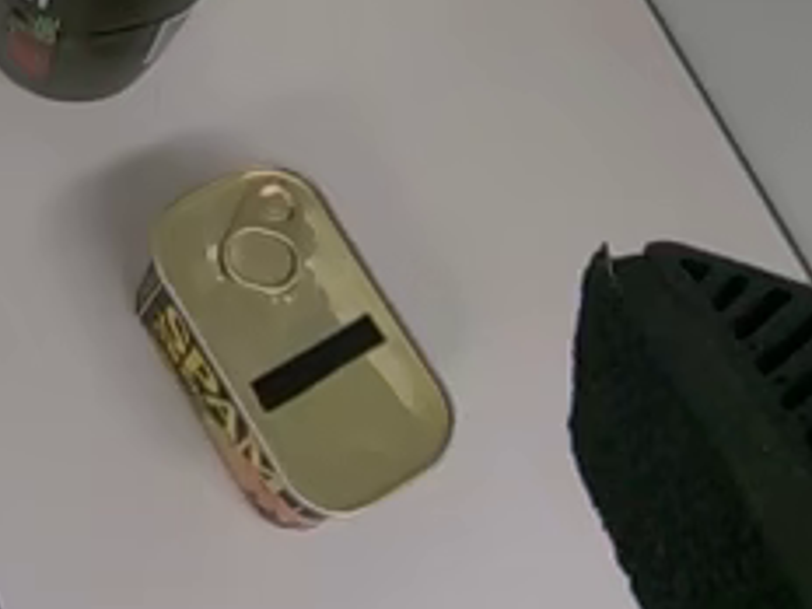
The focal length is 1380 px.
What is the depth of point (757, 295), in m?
0.100
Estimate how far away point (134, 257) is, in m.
0.436
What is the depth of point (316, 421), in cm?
38.1
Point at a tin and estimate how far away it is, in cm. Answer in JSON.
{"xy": [299, 348], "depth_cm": 38.9}
